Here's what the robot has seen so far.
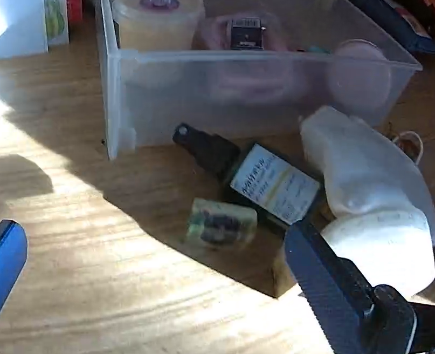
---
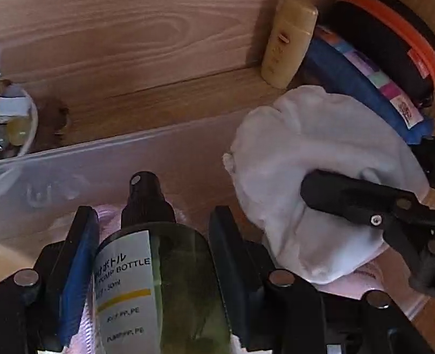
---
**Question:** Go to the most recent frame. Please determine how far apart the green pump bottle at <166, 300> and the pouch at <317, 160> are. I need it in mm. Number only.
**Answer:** 90

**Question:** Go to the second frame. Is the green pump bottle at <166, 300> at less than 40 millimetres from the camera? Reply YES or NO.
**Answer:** NO

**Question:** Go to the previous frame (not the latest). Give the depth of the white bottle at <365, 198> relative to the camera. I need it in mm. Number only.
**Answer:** 144

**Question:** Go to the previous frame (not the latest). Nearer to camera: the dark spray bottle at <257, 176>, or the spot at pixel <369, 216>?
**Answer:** spot at pixel <369, 216>

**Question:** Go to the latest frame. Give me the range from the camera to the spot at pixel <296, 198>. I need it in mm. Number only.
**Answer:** 146

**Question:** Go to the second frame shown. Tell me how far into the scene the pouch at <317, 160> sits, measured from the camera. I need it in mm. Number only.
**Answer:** 140

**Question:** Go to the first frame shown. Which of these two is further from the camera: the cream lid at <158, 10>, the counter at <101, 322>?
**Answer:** cream lid

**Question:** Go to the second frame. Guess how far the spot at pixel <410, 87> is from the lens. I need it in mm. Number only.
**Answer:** 306

